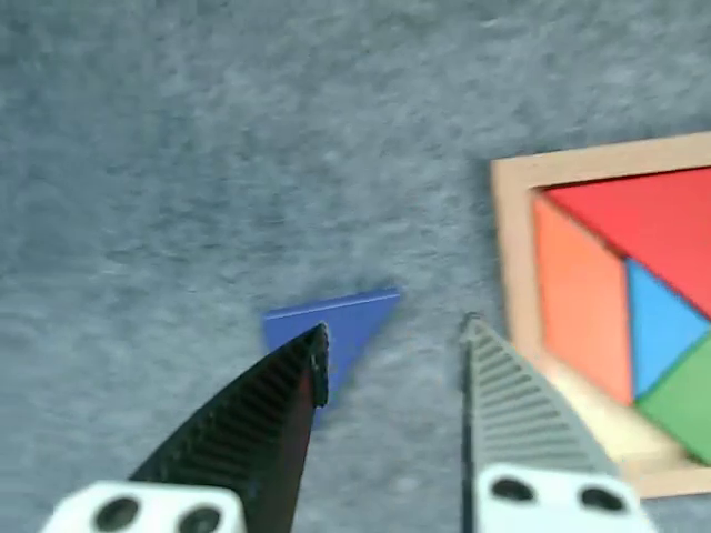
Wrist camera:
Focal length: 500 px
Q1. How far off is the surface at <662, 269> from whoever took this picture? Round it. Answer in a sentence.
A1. From the viewpoint of this photo, the surface at <662, 269> is 6 inches away.

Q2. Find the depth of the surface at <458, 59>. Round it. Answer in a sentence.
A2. The range from the camera to the surface at <458, 59> is 6 inches.

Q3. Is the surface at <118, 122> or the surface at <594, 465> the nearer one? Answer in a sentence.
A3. Measured from the camera, the closer of the surface at <118, 122> and the surface at <594, 465> is the surface at <594, 465>.

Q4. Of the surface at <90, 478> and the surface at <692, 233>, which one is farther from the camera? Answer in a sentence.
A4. Looking at the surface at <692, 233> and the surface at <90, 478>, the one further back is the surface at <90, 478>.

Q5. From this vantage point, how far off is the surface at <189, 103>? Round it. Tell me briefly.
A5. The surface at <189, 103> sits 6 inches from the camera.

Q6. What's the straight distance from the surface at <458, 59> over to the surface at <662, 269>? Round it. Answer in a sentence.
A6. The 3D distance between the surface at <458, 59> and the surface at <662, 269> comes to 4 inches.

